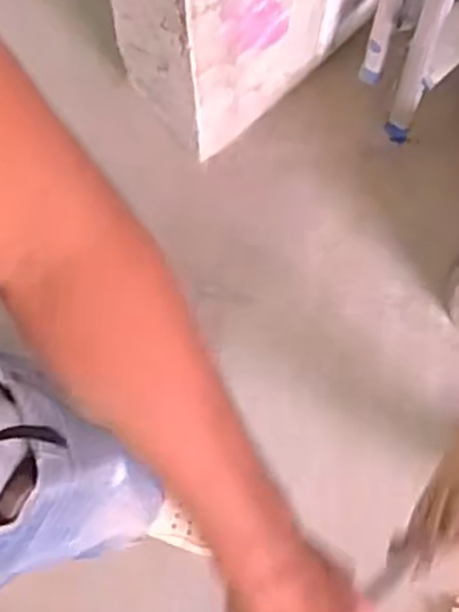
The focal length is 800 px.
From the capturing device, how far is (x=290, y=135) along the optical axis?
149.0cm

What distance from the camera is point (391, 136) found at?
1456mm

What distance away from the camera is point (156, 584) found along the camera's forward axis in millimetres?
1278

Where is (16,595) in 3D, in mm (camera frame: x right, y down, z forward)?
(-329, 451, 1253)

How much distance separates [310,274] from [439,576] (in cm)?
55.0

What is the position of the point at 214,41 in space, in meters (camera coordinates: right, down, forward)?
(-0.019, -0.376, 1.156)

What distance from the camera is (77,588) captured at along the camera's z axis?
127.4 cm

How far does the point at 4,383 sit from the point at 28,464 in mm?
56

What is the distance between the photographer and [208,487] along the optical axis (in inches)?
16.68

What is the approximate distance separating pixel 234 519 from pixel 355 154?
1.147m

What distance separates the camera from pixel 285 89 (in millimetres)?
1464

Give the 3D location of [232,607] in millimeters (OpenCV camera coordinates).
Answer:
(2, 181, 473)

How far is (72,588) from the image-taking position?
4.182 feet

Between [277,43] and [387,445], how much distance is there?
2.198ft

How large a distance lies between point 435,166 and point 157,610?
913 millimetres

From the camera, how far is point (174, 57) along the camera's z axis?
1.186 metres

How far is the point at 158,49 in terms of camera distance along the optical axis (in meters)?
1.209
